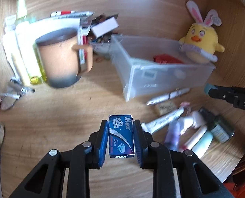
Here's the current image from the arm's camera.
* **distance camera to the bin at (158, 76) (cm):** 19.1
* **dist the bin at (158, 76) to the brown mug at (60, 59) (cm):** 17.7
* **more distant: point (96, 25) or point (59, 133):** point (96, 25)
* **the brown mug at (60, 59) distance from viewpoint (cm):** 17.0
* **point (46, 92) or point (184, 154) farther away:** point (46, 92)
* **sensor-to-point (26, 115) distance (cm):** 16.6
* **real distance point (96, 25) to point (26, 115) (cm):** 28.3
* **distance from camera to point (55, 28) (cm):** 17.8
